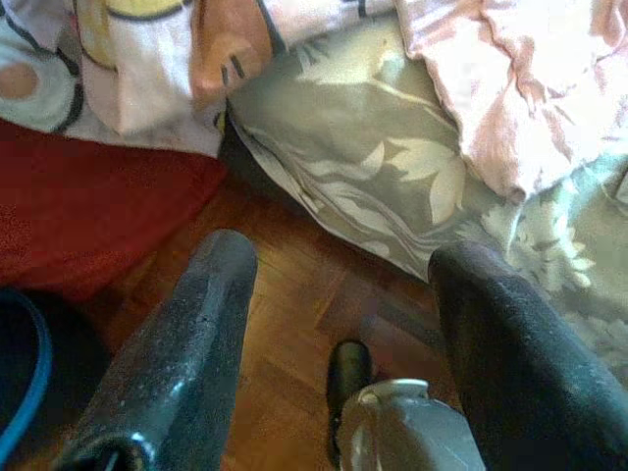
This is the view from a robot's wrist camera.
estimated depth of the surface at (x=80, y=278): 0.567 m
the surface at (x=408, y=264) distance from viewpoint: 0.443 m
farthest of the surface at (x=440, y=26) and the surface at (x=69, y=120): the surface at (x=69, y=120)
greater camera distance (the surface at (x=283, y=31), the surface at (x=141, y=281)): the surface at (x=141, y=281)
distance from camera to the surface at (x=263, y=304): 0.671 m
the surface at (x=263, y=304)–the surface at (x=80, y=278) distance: 0.274 m
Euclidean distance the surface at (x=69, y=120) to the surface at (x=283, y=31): 0.202 m
